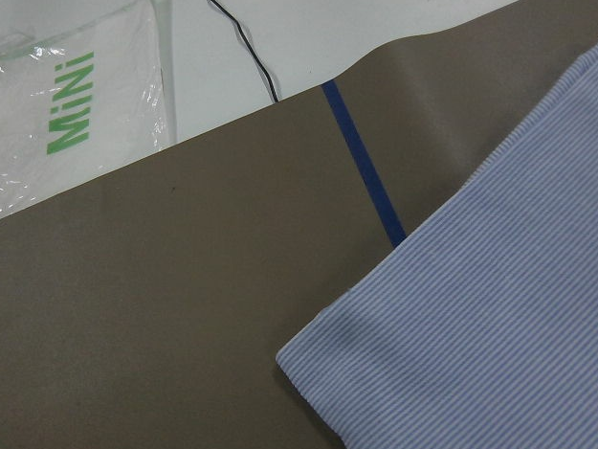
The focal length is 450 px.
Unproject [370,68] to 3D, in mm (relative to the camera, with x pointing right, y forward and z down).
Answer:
(51, 319, -112)

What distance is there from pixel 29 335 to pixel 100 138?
0.912ft

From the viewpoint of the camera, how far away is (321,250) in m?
0.278

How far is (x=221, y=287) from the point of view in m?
0.285

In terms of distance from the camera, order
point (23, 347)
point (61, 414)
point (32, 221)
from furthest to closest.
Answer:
point (32, 221)
point (23, 347)
point (61, 414)

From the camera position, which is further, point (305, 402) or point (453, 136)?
point (453, 136)

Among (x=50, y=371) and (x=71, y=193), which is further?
(x=71, y=193)

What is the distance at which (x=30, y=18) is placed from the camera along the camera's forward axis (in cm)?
66.9

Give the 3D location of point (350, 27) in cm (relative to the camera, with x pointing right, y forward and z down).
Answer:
(5.7, 49.4, -21.8)

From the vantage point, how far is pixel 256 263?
285 mm

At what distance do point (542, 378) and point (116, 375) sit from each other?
242 millimetres

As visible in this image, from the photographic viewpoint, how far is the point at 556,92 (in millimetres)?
272

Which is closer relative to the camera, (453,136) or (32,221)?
(453,136)

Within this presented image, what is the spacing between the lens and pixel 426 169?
281 mm

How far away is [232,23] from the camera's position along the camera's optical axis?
0.546 m

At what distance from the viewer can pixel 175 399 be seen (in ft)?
0.860

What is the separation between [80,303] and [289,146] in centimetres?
18.2

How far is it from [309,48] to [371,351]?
14.67 inches

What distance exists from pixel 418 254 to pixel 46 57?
0.605 meters

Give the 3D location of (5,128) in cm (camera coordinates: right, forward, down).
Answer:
(-37.8, 57.1, -12.3)

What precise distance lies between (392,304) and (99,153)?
0.407 metres

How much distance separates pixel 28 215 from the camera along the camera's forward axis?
1.168ft

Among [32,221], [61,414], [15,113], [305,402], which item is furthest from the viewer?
[15,113]
